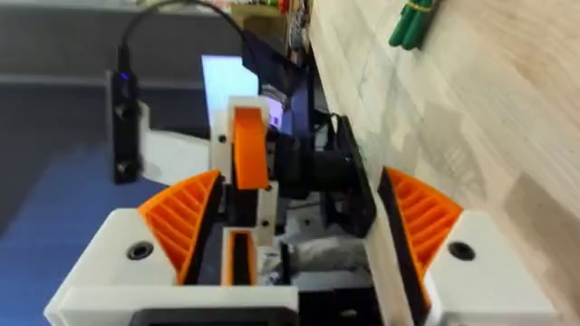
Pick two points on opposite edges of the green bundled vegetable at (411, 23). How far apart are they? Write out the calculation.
Physical size ≈ 2.5 cm
Edges: (400, 18), (426, 29)
Size in pixels = √((426 - 400)² + (29 - 18)²) = 28 px
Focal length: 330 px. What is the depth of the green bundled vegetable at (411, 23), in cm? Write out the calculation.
Distance = focal length · physical size / size in pixels = 330 · 2.5 / 28 = 29.5 cm
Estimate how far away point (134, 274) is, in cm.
12.7
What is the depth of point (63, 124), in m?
2.54
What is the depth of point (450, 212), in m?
0.11
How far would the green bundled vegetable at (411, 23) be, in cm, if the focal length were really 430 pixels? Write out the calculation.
Distance = focal length · physical size / size in pixels = 430 · 2.5 / 28 = 38.4 cm
